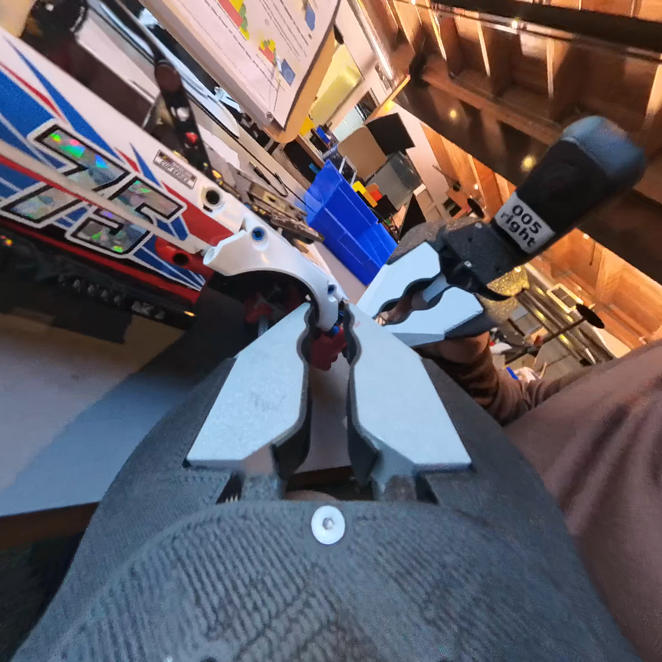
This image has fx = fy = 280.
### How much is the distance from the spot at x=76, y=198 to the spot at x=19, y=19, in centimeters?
3.9 centimeters.

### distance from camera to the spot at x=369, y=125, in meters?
1.749 meters.

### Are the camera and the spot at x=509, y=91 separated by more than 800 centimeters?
No.

